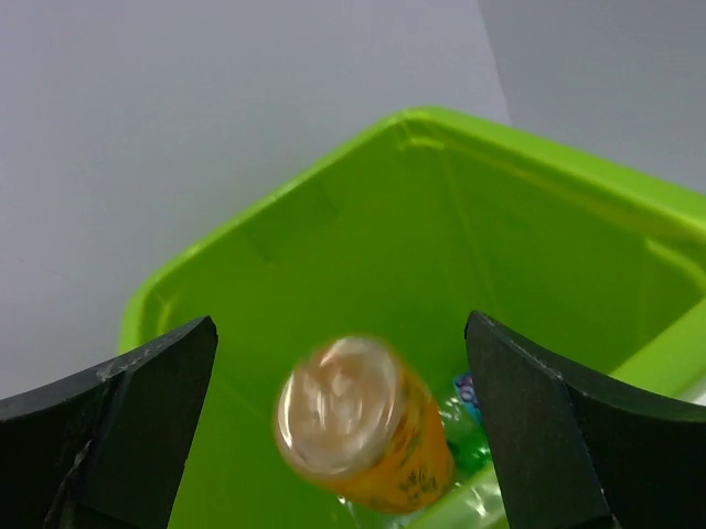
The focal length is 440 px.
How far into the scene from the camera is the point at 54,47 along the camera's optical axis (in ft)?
1.094

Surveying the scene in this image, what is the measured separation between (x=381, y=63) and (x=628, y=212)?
347 millimetres

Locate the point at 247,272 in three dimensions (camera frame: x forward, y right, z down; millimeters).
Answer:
(359, -88, 4)

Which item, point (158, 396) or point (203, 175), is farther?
point (203, 175)

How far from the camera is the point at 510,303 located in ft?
1.306

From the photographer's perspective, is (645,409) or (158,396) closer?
(645,409)

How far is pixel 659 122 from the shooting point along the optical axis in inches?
17.36

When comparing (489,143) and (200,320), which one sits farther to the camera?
(489,143)

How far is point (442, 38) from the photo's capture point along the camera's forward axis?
1.624ft

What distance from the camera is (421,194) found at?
0.377m

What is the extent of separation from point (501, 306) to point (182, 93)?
0.358 m

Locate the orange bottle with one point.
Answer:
(365, 441)

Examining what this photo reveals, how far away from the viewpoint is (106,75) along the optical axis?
359 mm

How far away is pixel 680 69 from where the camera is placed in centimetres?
39.0

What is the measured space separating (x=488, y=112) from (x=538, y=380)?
0.550 metres

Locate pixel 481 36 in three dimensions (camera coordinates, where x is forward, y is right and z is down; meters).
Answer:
(0.519, 0.152, -0.277)

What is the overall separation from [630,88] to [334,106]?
30.5 centimetres

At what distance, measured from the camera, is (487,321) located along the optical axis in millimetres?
132
